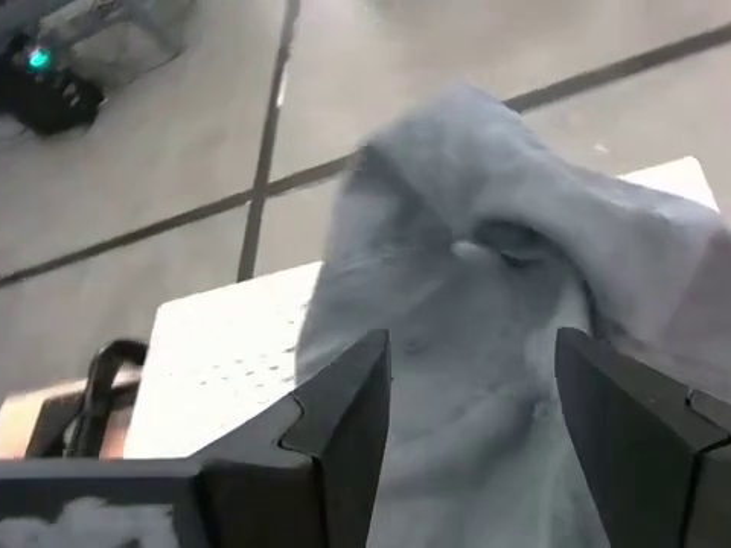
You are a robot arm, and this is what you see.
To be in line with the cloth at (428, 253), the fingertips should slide fourteen millimetres left.
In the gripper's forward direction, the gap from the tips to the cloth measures seventy-one millimetres.
